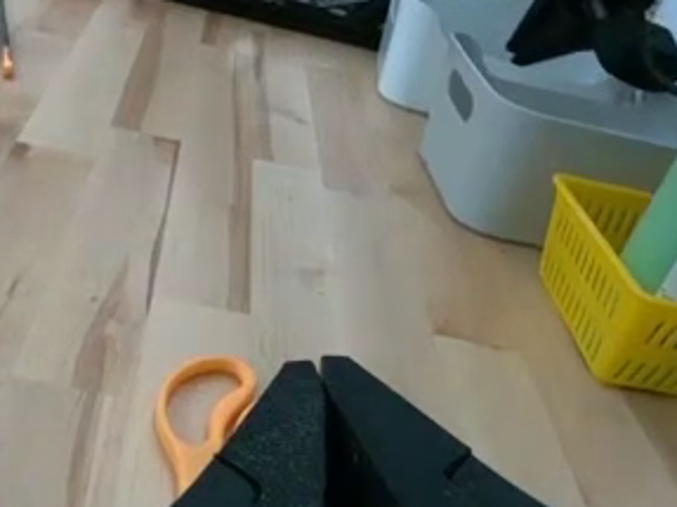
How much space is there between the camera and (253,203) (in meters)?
0.412

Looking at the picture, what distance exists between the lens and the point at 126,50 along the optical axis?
0.551 m

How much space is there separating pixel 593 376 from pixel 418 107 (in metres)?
0.296

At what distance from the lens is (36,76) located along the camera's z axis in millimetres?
471

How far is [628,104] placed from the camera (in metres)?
0.575

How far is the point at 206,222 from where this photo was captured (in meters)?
0.381

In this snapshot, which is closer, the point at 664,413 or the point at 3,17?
the point at 664,413

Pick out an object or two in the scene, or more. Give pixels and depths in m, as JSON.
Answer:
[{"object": "orange scissors", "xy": [199, 413], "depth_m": 0.270}]

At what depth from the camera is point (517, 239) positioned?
460mm

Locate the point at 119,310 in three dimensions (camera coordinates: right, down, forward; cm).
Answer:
(-9.1, 2.3, 30.6)

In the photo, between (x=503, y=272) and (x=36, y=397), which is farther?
(x=503, y=272)

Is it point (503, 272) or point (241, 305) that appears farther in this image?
point (503, 272)

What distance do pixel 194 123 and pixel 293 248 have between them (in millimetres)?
141

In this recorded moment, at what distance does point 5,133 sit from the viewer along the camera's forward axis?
1.306 feet

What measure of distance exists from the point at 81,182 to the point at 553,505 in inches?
10.29

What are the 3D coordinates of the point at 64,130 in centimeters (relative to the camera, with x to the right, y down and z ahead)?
(-15.7, -7.0, 42.1)

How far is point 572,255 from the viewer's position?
0.397m

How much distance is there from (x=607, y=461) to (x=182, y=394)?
0.574ft
